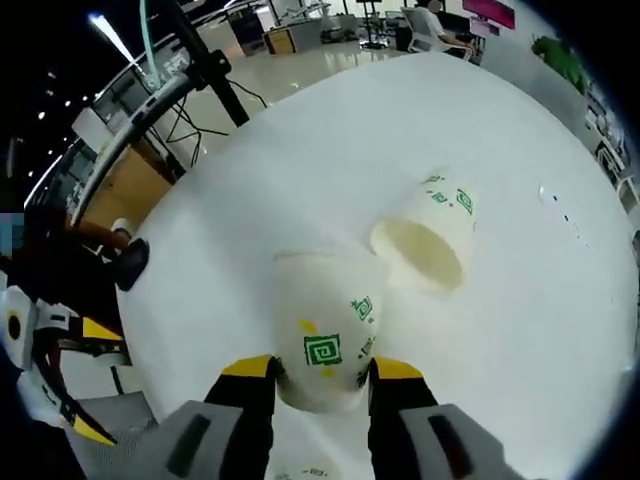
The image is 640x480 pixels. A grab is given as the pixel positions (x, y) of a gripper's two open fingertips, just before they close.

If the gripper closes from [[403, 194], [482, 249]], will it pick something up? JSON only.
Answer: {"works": true}

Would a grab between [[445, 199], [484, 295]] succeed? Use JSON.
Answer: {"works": false, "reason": "finger_hits_object"}

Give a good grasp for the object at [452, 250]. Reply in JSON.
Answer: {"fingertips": [[395, 196], [482, 244]]}

